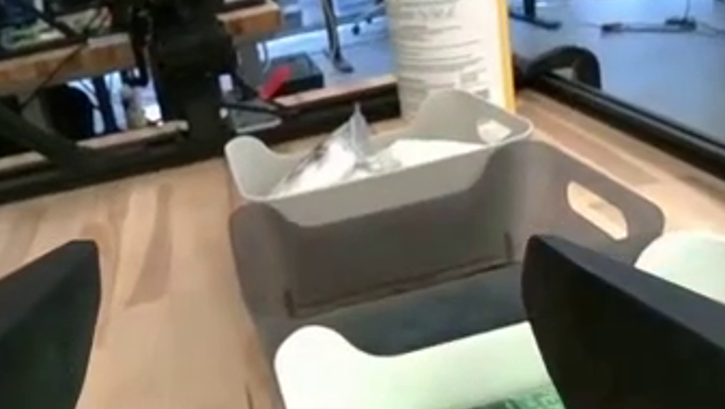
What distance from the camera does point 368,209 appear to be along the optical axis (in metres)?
0.44

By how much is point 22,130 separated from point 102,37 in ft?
3.52

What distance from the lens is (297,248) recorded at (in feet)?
1.41

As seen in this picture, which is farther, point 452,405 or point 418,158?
point 418,158

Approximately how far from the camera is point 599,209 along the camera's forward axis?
39.7cm

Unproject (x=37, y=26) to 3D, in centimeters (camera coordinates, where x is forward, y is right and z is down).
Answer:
(194.7, -96.2, -52.5)

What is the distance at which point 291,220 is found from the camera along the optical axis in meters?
0.42

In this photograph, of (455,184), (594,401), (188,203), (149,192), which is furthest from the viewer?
(149,192)

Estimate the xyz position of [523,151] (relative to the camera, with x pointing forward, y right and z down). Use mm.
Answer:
(449, 97, -33)

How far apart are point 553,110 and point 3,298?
2.297 ft

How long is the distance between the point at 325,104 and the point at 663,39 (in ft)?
10.98

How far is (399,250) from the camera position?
448 mm

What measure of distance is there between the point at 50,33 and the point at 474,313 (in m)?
1.78

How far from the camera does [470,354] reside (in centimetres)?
31.5

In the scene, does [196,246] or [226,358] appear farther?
[196,246]

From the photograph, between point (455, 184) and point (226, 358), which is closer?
point (226, 358)

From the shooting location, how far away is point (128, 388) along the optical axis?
402 millimetres

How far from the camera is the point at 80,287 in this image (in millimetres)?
92

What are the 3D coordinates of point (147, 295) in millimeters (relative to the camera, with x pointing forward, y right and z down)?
(496, -155, 66)

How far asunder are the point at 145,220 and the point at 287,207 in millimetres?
252

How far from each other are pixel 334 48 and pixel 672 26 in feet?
5.84

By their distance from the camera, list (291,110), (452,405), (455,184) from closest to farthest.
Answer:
1. (452,405)
2. (455,184)
3. (291,110)

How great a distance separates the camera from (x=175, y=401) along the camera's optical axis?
0.39m
